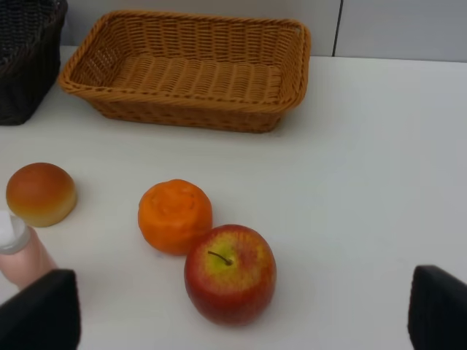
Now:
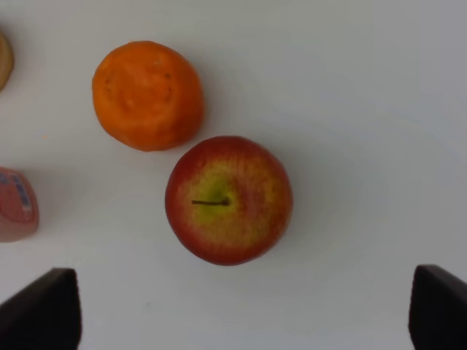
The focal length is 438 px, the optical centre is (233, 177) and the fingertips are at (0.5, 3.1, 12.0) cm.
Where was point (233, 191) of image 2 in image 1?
[235, 254]
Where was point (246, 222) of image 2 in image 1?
[244, 271]
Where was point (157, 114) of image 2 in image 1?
[182, 217]
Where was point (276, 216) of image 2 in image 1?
[265, 269]
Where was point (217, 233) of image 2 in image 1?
[223, 279]
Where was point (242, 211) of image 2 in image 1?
[241, 265]
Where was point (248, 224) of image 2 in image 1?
[245, 272]
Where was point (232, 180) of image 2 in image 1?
[234, 246]
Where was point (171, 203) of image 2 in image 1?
[189, 263]
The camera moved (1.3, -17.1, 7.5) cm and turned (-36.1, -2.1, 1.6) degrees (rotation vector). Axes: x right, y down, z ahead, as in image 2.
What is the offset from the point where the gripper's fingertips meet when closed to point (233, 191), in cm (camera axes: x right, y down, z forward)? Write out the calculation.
In image 1: (235, 254)
Lens distortion: small
Corrected for the turn = (235, 254) rotated by (36.1, 2.1, -1.6) degrees = (251, -38)
Parallax in y = -38 - 191 = -229 px
Pixels from centre = -38 - 177 = -215 px
Depth = (focal length × move down - pixels from centre × move ahead) / parallax = (438 × (-17.1) - (-215) × 7.5) / (-229) = (-7489.8 - (-1612.5)) / (-229) = -5877.3 / (-229) = 25.7 cm
Right of the camera = (x - centre x) × depth / focal length = (233 - 233) × 25.7 / 438 = 0.0 cm
Down from the camera = (y - centre y) × depth / focal length = (191 - 177) × 25.7 / 438 = 0.8 cm
From the fingertips = (right, down, depth) - fingertips = (0.0, 0.8, 25.7) - (0.5, 3.1, 12.0) = (-0.5, -2.3, 13.7) cm
Would the fingertips close on that exact spot? no
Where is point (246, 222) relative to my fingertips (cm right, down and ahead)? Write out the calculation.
In image 1: (244, 271)
Lens distortion: small
Corrected for the turn = (244, 271) rotated by (36.1, 2.1, -1.6) degrees = (261, -19)
Parallax in y = -19 - 222 = -241 px
Pixels from centre = -19 - 177 = -196 px
Depth = (focal length × move down - pixels from centre × move ahead) / parallax = (438 × (-17.1) - (-196) × 7.5) / (-241) = (-7489.8 - (-1470)) / (-241) = -6019.8 / (-241) = 25.0 cm
Right of the camera = (x - centre x) × depth / focal length = (246 - 233) × 25.0 / 438 = 0.7 cm
Down from the camera = (y - centre y) × depth / focal length = (222 - 177) × 25.0 / 438 = 2.6 cm
From the fingertips = (right, down, depth) - fingertips = (0.7, 2.6, 25.0) - (0.5, 3.1, 12.0) = (0.2, -0.5, 13.0) cm
Would the fingertips close on that exact spot? no
